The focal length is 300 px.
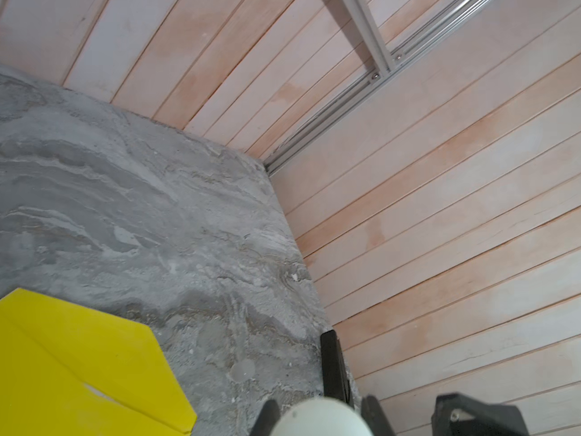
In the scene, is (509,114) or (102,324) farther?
(509,114)

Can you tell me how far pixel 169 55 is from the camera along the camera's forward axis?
19.95 inches

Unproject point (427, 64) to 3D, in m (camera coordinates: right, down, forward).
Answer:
(0.316, -0.326, 0.687)

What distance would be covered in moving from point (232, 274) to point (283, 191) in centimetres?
39.1

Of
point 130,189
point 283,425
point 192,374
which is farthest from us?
point 130,189

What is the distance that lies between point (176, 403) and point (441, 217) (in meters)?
0.605

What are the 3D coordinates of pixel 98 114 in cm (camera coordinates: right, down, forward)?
(-27.7, -13.9, 48.3)

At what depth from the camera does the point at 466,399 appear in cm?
17.7

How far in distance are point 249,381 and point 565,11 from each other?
0.852 metres

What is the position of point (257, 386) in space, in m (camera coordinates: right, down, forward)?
(-0.048, 0.240, 0.446)

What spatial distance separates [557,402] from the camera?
526 millimetres

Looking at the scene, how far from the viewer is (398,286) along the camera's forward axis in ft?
2.297

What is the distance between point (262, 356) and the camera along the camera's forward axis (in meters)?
0.482

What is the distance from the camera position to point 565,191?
0.546 meters

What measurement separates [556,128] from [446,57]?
267 mm

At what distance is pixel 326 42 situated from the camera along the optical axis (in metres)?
0.615

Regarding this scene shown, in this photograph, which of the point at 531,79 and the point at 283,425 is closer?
the point at 283,425

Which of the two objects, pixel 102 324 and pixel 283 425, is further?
pixel 102 324

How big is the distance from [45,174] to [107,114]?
0.154 m

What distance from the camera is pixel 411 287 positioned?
0.685m

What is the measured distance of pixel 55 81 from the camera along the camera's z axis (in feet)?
1.529

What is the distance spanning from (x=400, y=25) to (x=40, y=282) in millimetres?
727

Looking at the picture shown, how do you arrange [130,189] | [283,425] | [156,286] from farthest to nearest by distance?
[130,189], [156,286], [283,425]
